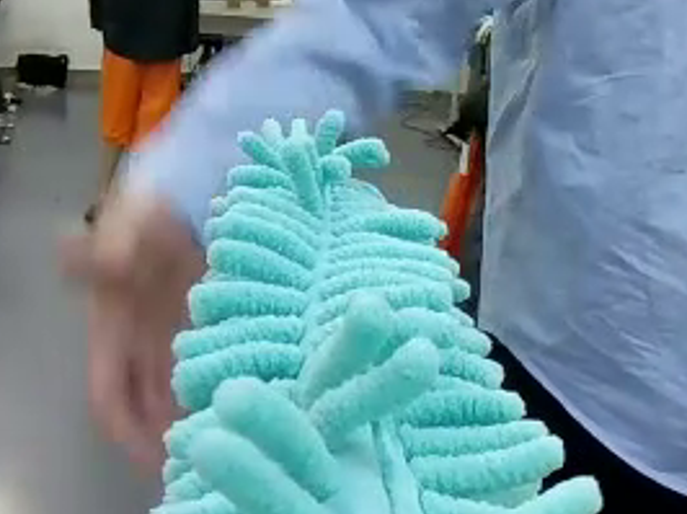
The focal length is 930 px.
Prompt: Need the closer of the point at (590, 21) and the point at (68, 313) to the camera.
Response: point at (590, 21)

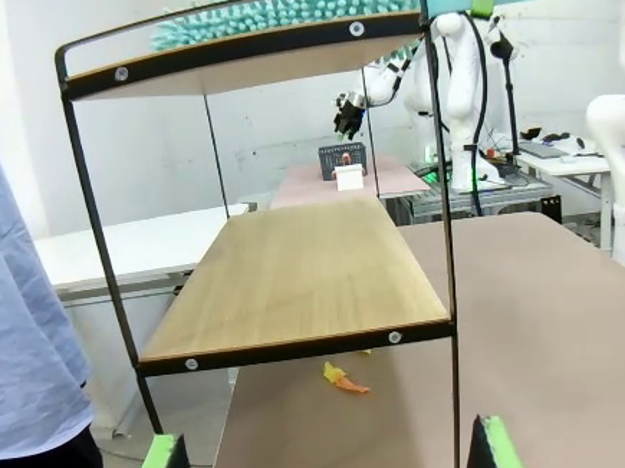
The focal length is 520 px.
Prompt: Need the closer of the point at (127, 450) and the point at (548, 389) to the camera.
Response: point at (548, 389)

